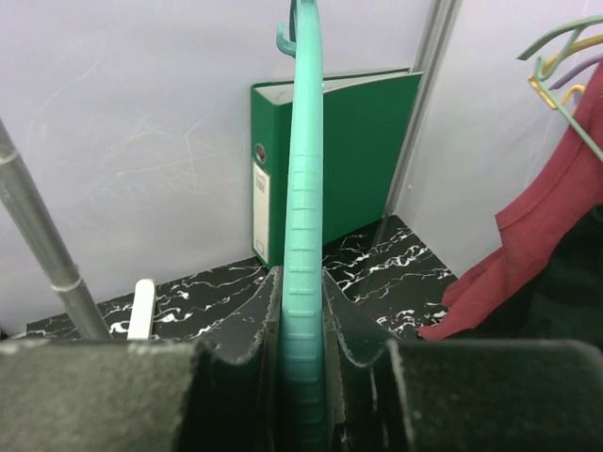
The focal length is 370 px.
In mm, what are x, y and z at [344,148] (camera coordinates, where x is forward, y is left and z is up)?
(582, -62, 129)

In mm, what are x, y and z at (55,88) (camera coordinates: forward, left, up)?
(399, 274, 155)

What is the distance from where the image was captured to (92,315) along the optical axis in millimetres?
342

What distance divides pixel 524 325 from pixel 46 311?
0.649 m

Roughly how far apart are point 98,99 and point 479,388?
1.635 ft

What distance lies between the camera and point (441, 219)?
2.269ft

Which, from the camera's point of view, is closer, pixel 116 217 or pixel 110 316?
pixel 116 217

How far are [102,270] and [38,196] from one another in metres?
0.372

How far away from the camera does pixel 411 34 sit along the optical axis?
0.560 metres

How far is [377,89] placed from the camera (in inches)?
21.66

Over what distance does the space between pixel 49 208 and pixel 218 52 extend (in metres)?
0.300

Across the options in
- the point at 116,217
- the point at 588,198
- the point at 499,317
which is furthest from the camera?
the point at 116,217

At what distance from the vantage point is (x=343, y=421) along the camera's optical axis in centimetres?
6.2

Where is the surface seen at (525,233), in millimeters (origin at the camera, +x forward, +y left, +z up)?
(384, -231, -3)

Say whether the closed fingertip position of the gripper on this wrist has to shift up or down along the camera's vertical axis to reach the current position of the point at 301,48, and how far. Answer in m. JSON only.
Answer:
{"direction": "up", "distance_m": 0.092}

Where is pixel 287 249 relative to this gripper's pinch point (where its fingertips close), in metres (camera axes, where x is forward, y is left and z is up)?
(-0.041, 0.003, 0.014)

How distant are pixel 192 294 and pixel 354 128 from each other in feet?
1.236

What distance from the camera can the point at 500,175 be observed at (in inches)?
21.74

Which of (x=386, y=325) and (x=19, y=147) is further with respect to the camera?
(x=386, y=325)

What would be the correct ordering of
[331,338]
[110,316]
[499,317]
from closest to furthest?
[331,338]
[499,317]
[110,316]

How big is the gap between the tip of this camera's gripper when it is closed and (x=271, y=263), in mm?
511

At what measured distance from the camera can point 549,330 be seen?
307 mm

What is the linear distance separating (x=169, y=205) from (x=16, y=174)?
335 mm

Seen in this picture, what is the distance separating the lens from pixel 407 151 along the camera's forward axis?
695 millimetres

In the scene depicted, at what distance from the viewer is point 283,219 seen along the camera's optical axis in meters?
0.594

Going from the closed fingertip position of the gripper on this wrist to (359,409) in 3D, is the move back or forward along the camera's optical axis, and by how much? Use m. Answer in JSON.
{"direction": "back", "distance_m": 0.094}

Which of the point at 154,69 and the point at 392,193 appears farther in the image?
the point at 392,193
